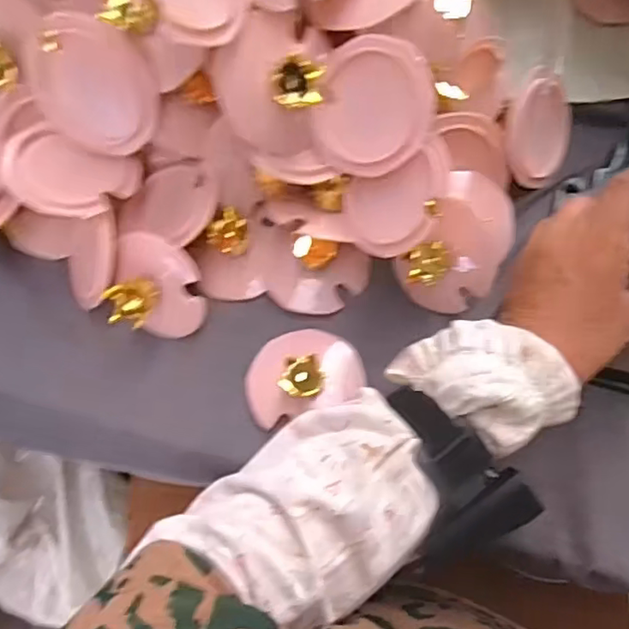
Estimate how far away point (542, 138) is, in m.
0.402
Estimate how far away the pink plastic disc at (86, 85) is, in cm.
34.4
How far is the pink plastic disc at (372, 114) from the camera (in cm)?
34.4
